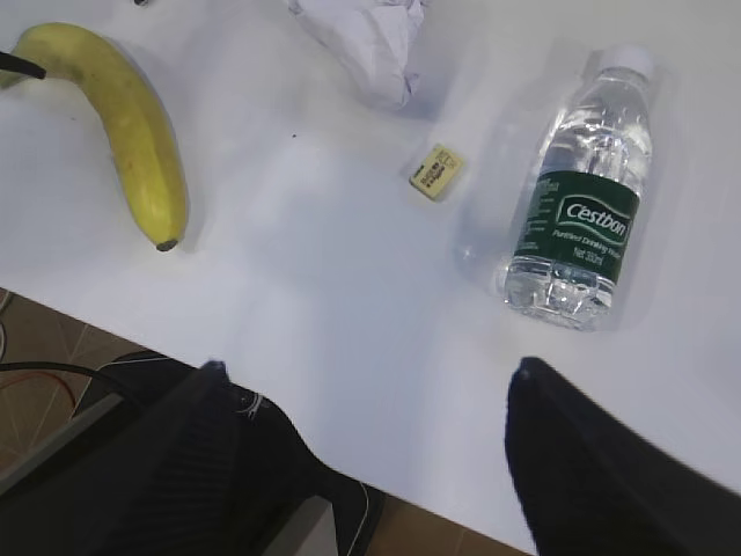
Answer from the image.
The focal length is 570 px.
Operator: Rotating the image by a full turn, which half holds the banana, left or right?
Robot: left
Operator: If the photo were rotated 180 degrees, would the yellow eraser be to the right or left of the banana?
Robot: left
